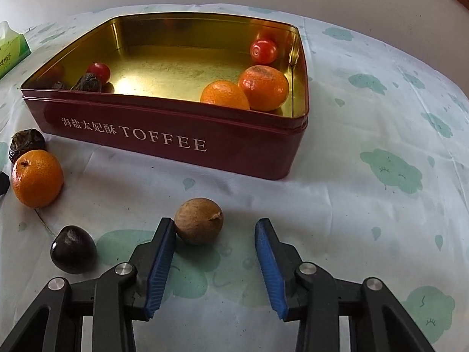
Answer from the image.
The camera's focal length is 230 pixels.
If the small red tomato @ <263, 50> started tipping sideways toward the tangerine @ <38, 177>, which side of the small red tomato @ <263, 50>, right or left as the camera sees it, would need a brace?
Answer:
left
If the image is revealed gradually from the bottom up, which of the small red tomato @ <263, 50> or the tangerine @ <38, 177> appears last?
Answer:
the small red tomato
If the camera were focused on the brown oval fruit @ <197, 219>, would switching to the small red tomato @ <263, 50> mean focusing farther away?
Answer:
yes
If the photo is cropped starting at the lower edge, would the brown oval fruit @ <197, 219> be removed before the small red tomato @ <263, 50>?
Answer:
yes
If the image is rotated 180 degrees, which side of the tangerine @ <38, 177> does the brown oval fruit @ <197, 219> end up on: right or left?
Answer:
left
For the brown oval fruit @ <197, 219> and the small red tomato @ <263, 50> to be equally far from the camera by moving only the brown oval fruit @ <197, 219>, should the brown oval fruit @ <197, 219> go away from the camera or toward the camera?
Answer:
away from the camera
